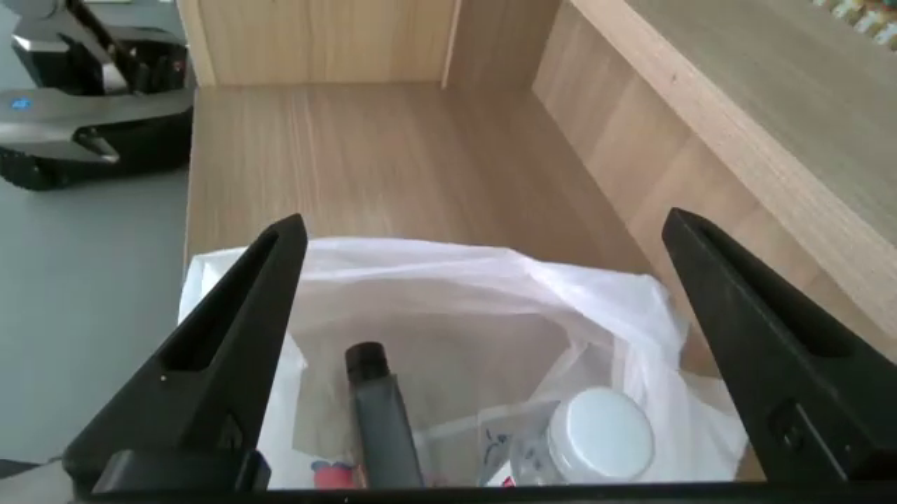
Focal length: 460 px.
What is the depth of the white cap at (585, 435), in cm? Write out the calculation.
Physical span: about 4.3 cm
Opposite edges: (548, 437), (652, 433)
Span in pixels = sqrt((652 - 548)^2 + (437 - 433)^2) = 104 px
Depth = focal length * physical span / span in pixels = 460 * 4.3 / 104 = 19.0 cm
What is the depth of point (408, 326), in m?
0.422
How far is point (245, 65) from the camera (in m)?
0.578
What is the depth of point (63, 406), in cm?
91.6
